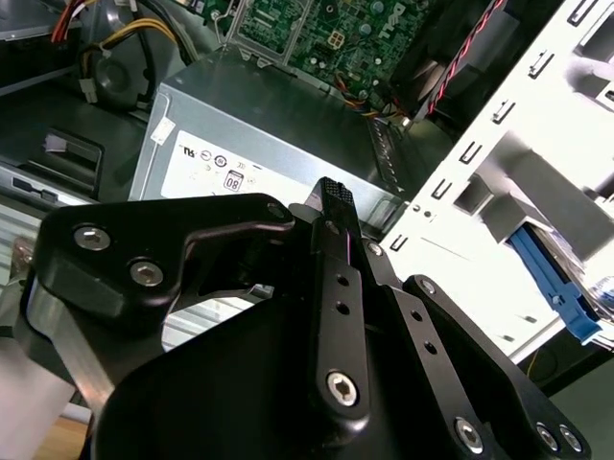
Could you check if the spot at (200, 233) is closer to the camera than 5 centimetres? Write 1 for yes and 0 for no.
0

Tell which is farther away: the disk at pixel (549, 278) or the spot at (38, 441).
The spot at (38, 441)

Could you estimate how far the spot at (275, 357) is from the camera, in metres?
Around 0.07 metres

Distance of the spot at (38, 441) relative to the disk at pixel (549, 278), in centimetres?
Around 50 centimetres

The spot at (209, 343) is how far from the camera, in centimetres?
Around 7 centimetres

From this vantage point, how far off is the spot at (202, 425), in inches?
Around 2 inches

